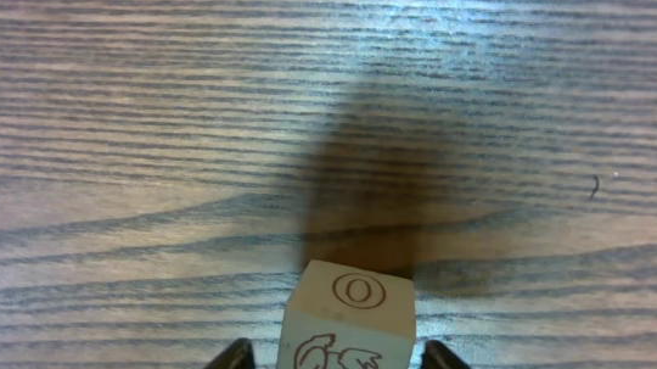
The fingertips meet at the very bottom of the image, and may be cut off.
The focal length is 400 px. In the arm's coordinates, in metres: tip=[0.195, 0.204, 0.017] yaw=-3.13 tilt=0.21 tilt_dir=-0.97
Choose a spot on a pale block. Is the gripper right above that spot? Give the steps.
Pale block: at (348, 320)
Where the gripper would land: (335, 361)
Offset right in the image ≈ 0.003 m
Offset up in the image ≈ 0.012 m
Image right, in the arm's axes = (cos(yaw), sin(yaw)) = (cos(-3.13), sin(-3.13)) = (-1.000, -0.012)
Image up, in the arm's axes = (-sin(yaw), cos(yaw)) = (0.012, -1.000)
Move = offset right * image right + offset up * image up = 0.003 * (-1.000, -0.012) + 0.012 * (0.012, -1.000) = (-0.003, -0.012) m
Target = tip + move = (0.195, 0.204) + (-0.003, -0.012) = (0.192, 0.192) m
Length of the move = sqrt((-0.003)^2 + (-0.012)^2) = 0.012 m
Lined up (within 0.02 m)? 0.012 < 0.02, so yes
